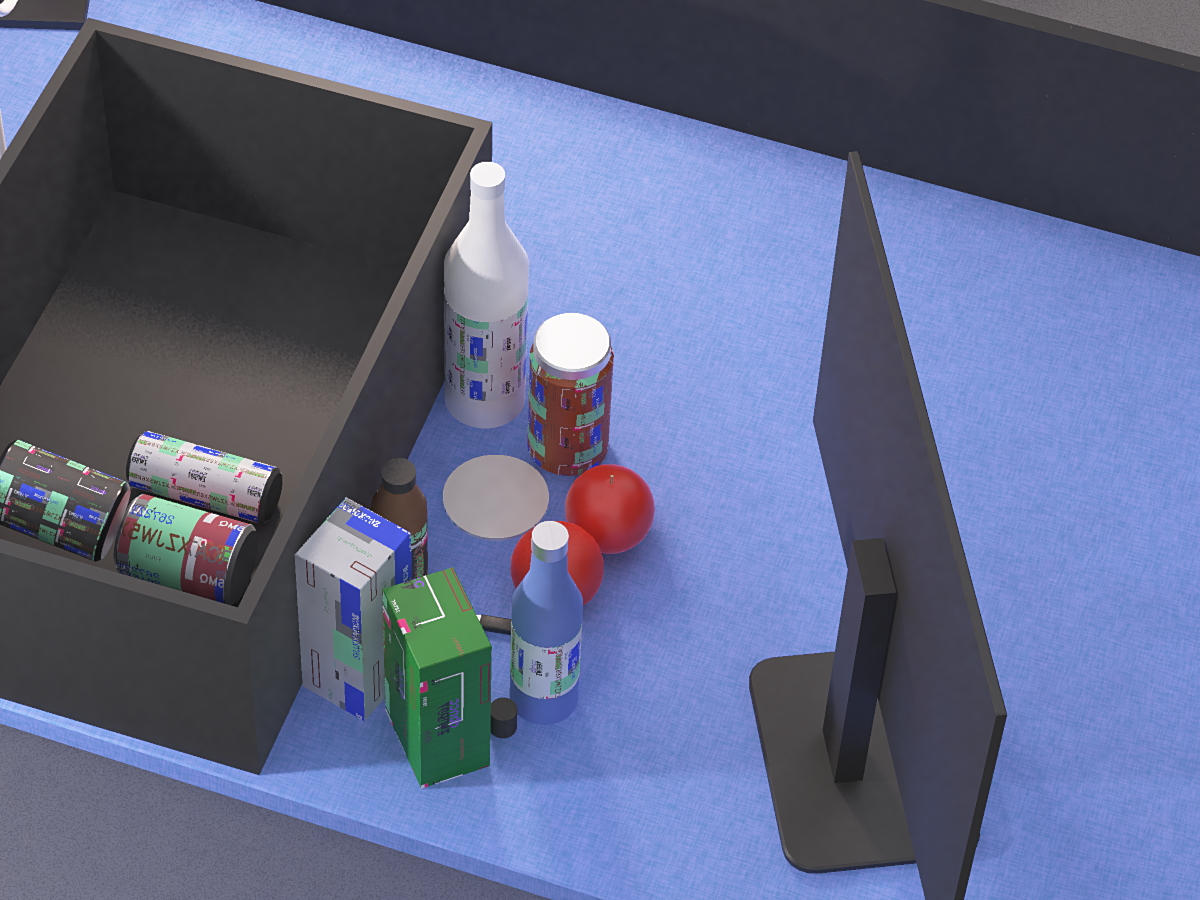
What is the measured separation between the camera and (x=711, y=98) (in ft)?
10.745

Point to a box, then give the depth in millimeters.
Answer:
[348, 604], 2708 millimeters

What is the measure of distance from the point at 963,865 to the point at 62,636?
2.586 feet

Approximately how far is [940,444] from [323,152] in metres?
0.640

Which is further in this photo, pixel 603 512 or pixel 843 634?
pixel 603 512

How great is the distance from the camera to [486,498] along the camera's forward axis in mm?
2984

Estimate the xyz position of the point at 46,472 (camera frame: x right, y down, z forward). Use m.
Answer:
(-0.475, 0.019, 2.804)

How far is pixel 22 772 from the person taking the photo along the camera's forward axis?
3.608 meters

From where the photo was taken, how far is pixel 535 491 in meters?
2.992

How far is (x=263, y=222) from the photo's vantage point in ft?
10.417

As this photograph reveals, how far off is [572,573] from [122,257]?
0.606 metres

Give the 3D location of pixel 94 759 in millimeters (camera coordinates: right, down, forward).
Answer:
(-560, 343, 3622)

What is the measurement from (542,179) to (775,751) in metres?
0.713

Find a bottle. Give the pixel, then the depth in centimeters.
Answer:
(546, 632), 272.8 centimeters

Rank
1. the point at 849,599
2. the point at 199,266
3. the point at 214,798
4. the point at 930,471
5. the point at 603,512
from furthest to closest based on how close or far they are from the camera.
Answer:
the point at 214,798, the point at 199,266, the point at 603,512, the point at 849,599, the point at 930,471

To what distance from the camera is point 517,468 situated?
3.008 metres

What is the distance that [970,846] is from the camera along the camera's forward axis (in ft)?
7.948

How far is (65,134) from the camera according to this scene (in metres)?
3.040

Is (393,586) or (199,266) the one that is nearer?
(393,586)
